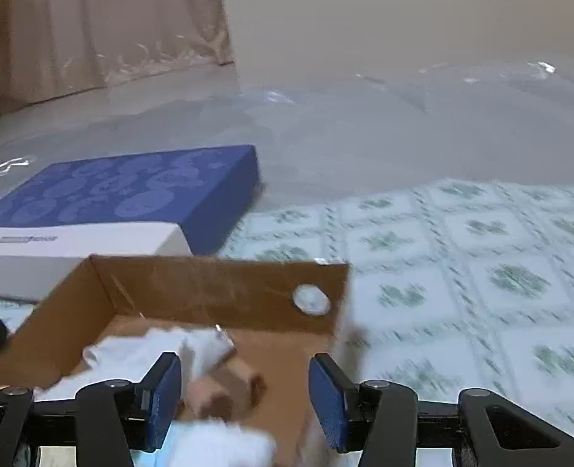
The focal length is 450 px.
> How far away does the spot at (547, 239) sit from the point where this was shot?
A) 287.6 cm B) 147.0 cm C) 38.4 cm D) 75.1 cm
C
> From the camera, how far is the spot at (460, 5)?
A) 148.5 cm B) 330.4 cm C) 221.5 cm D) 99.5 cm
D
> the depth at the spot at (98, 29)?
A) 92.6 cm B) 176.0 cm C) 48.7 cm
B
